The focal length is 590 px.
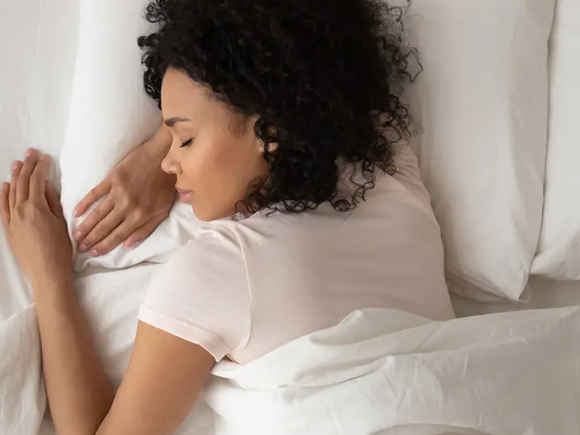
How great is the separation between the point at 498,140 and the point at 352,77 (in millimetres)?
270

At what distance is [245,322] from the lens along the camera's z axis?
76 centimetres

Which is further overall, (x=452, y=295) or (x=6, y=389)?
(x=452, y=295)

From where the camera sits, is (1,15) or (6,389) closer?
(6,389)

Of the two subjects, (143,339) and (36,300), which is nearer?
(143,339)

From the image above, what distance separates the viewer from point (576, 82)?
3.07ft

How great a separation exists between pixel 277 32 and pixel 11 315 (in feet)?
1.99

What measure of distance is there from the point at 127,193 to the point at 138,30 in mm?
260

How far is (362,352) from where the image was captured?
78 centimetres

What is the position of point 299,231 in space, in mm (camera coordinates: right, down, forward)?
(13, 18, 789)

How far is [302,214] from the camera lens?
0.83 metres

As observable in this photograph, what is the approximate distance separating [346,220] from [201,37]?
322 millimetres

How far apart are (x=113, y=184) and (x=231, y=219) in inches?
8.9

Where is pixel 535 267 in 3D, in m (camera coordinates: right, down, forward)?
(0.40, 0.08, 0.97)

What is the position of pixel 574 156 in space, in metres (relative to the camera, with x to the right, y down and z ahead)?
(0.45, -0.10, 0.93)

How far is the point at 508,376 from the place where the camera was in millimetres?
801

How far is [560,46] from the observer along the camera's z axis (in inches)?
37.7

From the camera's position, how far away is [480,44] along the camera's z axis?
0.93m

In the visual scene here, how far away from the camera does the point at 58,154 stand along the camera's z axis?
3.33 feet

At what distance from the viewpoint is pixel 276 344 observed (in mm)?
772

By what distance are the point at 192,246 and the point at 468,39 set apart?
1.77 feet
